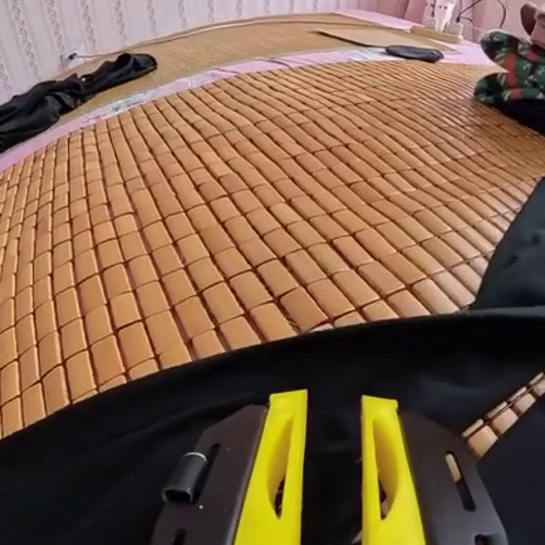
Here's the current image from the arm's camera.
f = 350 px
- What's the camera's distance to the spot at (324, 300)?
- around 0.300 m
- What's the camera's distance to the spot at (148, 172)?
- around 0.506 m
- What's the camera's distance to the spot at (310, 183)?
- around 0.438 m
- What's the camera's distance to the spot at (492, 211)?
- around 0.388 m
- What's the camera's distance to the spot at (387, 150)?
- around 0.500 m
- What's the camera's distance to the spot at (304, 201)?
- around 0.410 m
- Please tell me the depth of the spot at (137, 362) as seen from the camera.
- around 0.275 m
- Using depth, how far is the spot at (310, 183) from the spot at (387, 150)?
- around 0.150 m
